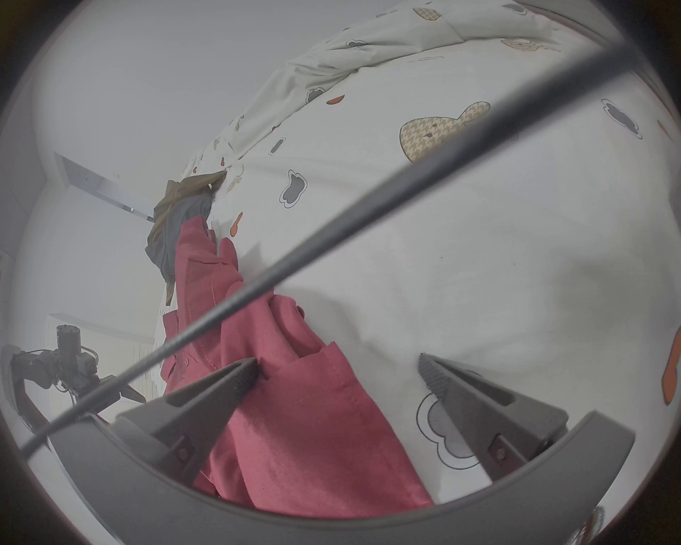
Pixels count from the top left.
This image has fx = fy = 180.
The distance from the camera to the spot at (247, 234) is 8.9 inches.
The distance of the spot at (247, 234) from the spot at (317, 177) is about 4.9 inches.
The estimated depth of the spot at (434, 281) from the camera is 3.2 inches.
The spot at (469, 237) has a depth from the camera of 3.0 inches.
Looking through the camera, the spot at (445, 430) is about 2.3 inches away.
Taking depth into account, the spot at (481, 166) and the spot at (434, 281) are 2.9 inches apart.
